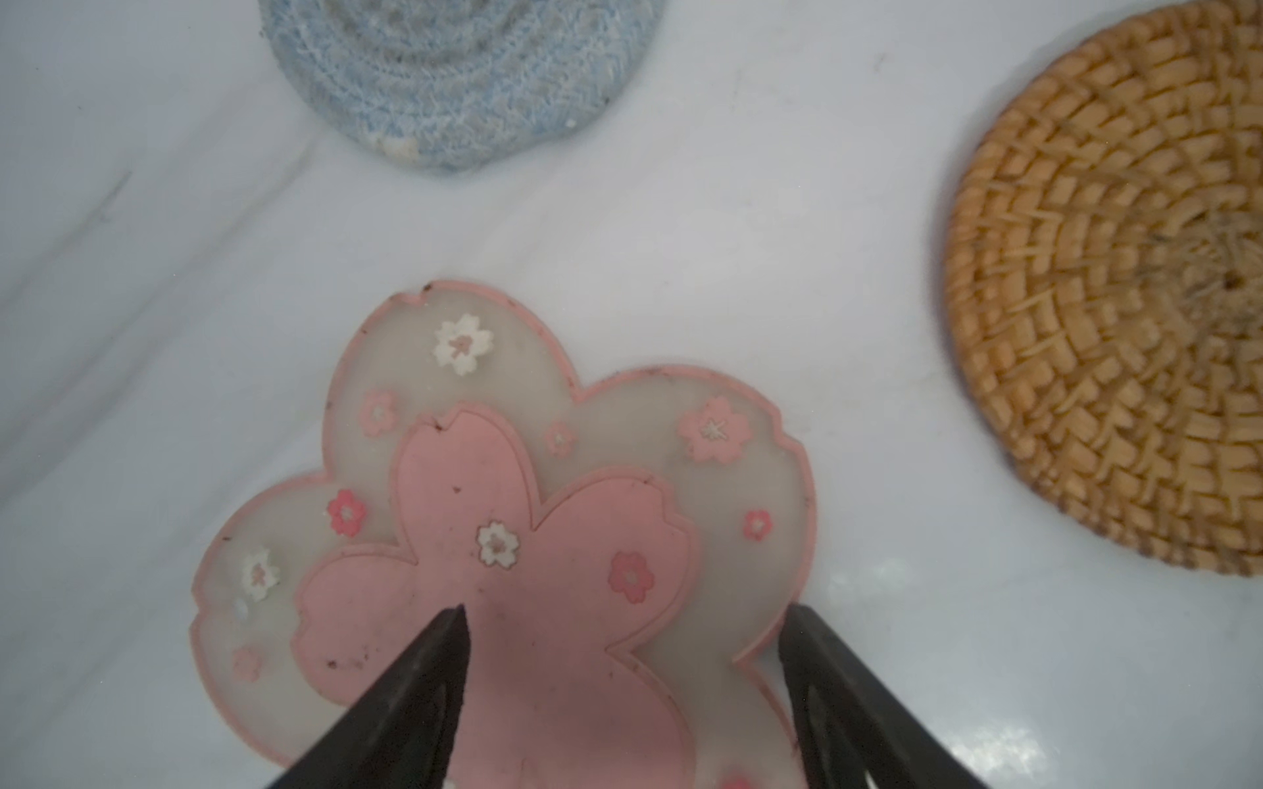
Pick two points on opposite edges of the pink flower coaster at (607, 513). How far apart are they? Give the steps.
Real span ≈ 14.4 cm
Edge pixels: (225, 525), (810, 552)
Span in pixels = √((810 - 225)² + (552 - 525)²) = 586 px
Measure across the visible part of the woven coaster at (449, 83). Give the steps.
Real span ≈ 8.8 cm
Edge pixels: (293, 85), (622, 85)
Span in pixels = 622 - 293 = 329 px
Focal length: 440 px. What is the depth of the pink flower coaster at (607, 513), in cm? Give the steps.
Depth = focal length · real span / span in pixels = 440 · 14.4 / 586 = 10.8 cm
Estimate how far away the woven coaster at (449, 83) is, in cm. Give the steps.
Depth = focal length · real span / span in pixels = 440 · 8.8 / 329 = 11.8 cm
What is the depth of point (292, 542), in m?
0.111
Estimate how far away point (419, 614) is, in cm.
10.5
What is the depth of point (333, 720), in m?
0.108
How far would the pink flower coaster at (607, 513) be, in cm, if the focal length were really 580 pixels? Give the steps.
Depth = focal length · real span / span in pixels = 580 · 14.4 / 586 = 14.3 cm
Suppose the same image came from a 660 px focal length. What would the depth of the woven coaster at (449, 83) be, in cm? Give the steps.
Depth = focal length · real span / span in pixels = 660 · 8.8 / 329 = 17.7 cm
